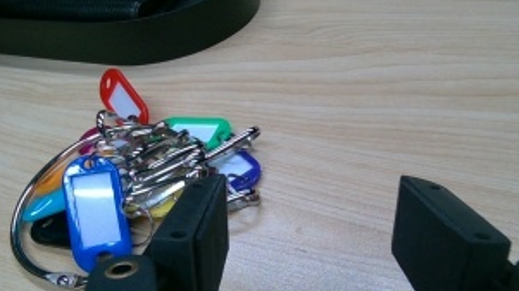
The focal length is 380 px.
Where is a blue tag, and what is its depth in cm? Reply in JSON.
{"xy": [99, 229], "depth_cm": 14.4}
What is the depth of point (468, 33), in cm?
23.0
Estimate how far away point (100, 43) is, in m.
0.24
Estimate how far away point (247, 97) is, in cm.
21.4
